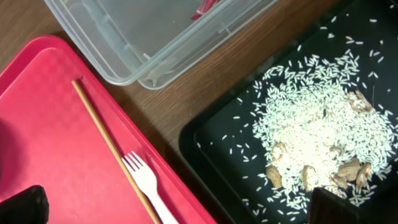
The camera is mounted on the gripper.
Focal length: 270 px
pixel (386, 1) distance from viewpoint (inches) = 11.1
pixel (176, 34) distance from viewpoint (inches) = 12.7
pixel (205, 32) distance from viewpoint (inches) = 10.6
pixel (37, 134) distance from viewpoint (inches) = 14.2
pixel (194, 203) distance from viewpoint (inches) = 12.3
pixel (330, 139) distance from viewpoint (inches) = 11.7
